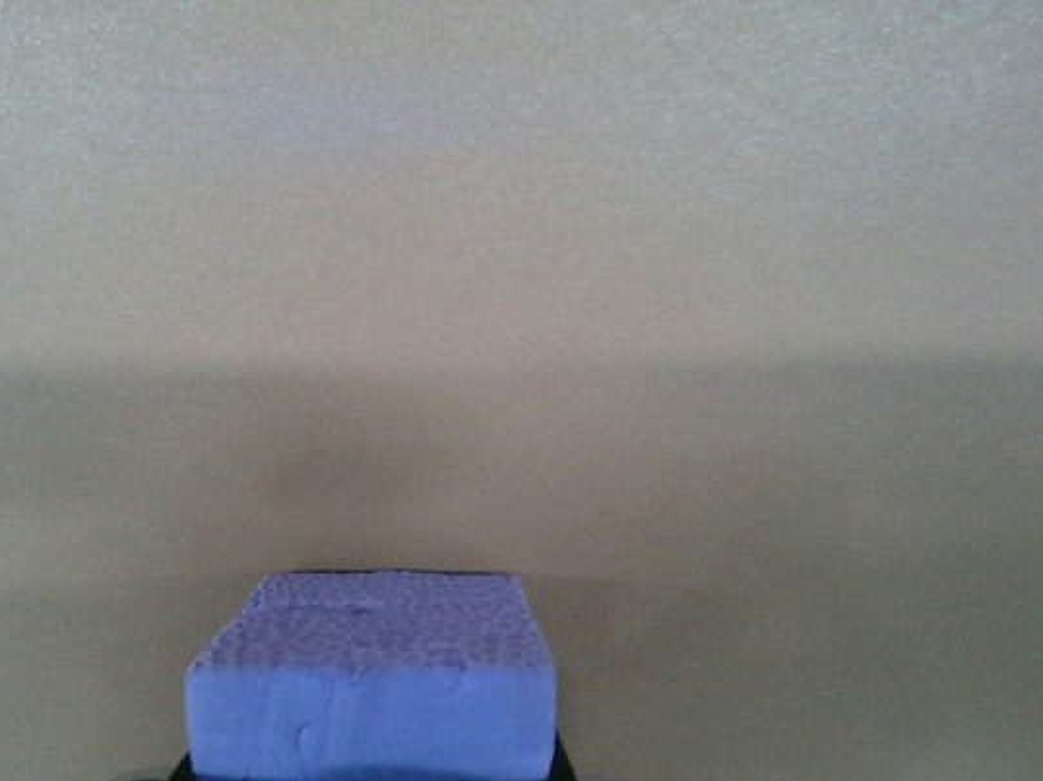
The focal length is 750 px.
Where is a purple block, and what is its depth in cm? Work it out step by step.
Pixel: (371, 708)
Opposite edges: (190, 750), (551, 750)
Size in pixels = 551 - 190 = 361 px
Actual size ≈ 5.7 cm
Depth = focal length * actual size / size in pixels = 750 * 5.7 / 361 = 11.8 cm
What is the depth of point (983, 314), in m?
0.153
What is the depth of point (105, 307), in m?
0.156
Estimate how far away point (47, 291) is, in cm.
15.5
